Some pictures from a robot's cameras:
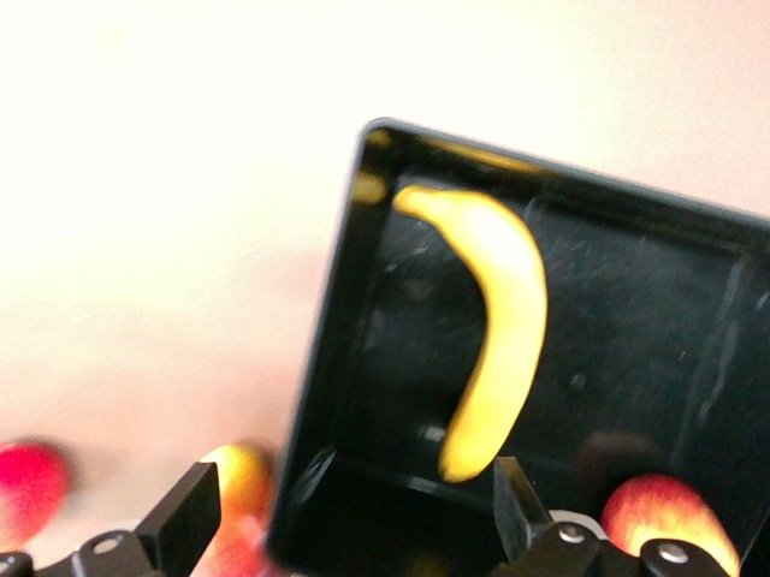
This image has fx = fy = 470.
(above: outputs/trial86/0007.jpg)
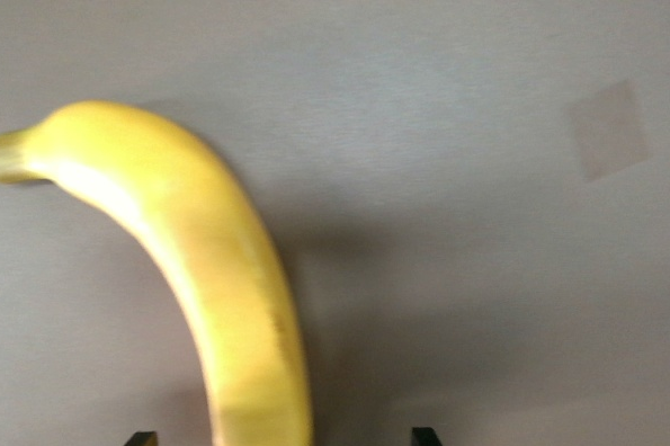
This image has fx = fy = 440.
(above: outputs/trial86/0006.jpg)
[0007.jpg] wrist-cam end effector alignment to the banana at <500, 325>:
Right: 76 millimeters, up: 33 millimeters.
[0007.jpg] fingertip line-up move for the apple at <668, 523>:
Right: 173 millimeters, down: 81 millimeters.
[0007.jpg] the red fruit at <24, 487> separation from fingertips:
316 millimeters.
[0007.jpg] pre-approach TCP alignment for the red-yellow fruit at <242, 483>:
Left: 90 millimeters, down: 80 millimeters.
